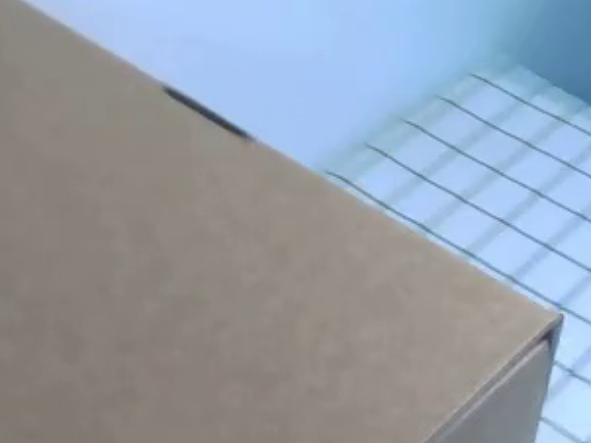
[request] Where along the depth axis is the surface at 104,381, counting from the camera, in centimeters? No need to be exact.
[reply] 41 cm
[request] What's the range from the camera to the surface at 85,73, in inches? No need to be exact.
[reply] 21 in
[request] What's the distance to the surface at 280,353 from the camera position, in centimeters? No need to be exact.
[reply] 42 cm
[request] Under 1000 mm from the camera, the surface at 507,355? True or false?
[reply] True
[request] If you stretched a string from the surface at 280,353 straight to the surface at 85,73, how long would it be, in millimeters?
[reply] 176 mm
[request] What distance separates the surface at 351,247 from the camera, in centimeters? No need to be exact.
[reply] 46 cm
